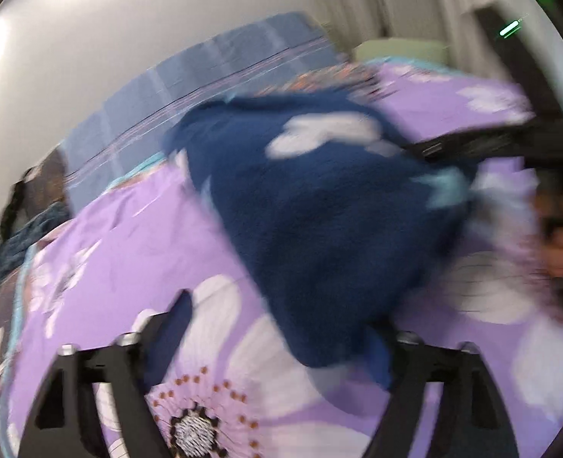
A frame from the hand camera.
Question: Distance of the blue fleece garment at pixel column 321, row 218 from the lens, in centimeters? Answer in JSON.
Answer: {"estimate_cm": 11}

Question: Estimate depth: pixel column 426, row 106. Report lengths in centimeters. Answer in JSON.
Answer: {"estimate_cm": 29}

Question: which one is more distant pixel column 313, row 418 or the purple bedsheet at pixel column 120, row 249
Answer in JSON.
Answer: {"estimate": "purple bedsheet at pixel column 120, row 249"}

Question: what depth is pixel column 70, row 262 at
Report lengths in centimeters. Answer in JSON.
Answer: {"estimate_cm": 41}

